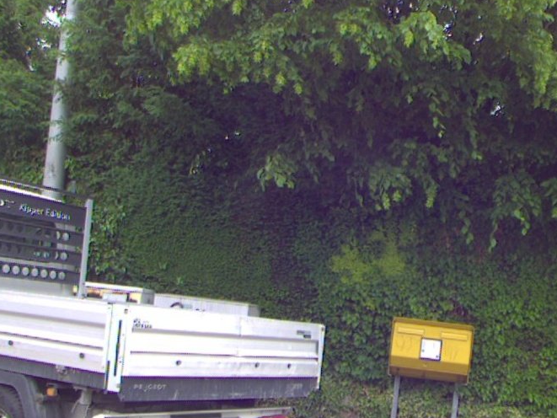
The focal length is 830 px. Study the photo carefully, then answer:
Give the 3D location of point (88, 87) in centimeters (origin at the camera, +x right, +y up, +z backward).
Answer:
(-213, 129, -989)

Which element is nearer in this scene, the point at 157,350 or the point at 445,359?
the point at 157,350

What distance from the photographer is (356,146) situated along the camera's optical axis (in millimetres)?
8304

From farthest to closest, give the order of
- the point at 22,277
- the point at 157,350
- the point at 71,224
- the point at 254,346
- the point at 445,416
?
1. the point at 445,416
2. the point at 71,224
3. the point at 22,277
4. the point at 254,346
5. the point at 157,350

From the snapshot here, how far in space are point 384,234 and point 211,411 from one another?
3272mm

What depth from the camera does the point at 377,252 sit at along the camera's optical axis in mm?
8930

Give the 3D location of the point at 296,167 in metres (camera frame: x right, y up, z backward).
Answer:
(0.18, 0.38, -8.17)

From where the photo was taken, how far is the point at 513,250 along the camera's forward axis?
8817 mm

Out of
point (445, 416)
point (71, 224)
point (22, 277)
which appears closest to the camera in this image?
point (22, 277)

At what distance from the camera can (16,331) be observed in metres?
5.42

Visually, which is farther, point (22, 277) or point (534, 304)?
point (534, 304)

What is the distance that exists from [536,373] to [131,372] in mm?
5221

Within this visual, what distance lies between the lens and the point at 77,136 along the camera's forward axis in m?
10.1

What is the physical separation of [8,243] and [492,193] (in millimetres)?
4942

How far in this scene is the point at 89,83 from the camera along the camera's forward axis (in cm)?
1029

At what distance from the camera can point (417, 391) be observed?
884 centimetres

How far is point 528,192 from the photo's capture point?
796cm

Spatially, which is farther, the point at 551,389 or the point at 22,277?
the point at 551,389

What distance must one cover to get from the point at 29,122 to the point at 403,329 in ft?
17.3

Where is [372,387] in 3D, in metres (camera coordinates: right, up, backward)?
(1.03, -1.89, -8.96)

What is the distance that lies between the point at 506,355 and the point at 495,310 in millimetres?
479

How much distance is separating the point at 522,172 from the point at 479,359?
2.38 meters

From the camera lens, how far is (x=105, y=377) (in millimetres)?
4905
